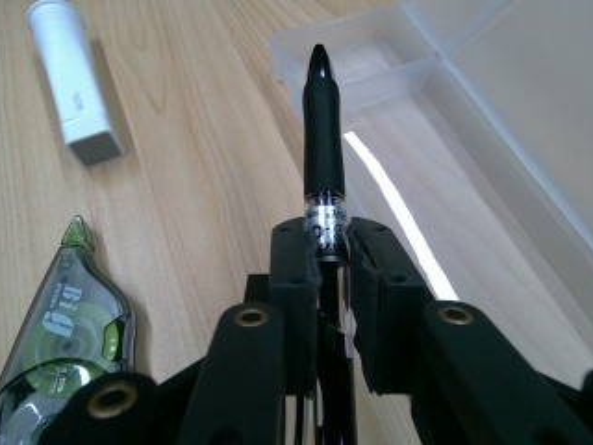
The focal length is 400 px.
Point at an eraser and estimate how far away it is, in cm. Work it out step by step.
Location: (56, 21)
Endpoints: (50, 88), (94, 74)
Apparent size = sqrt((94 - 50)**2 + (88 - 74)**2) = 46 px
Physical size ~ 2.0 cm
Depth = focal length * physical size / apparent size = 400 * 2.0 / 46 = 17.4 cm
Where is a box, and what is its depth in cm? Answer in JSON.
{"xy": [503, 75], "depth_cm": 18.7}
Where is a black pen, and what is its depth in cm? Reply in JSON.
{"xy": [325, 214], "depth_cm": 9.6}
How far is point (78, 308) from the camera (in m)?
0.141
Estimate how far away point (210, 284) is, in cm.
15.8
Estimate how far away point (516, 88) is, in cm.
18.5
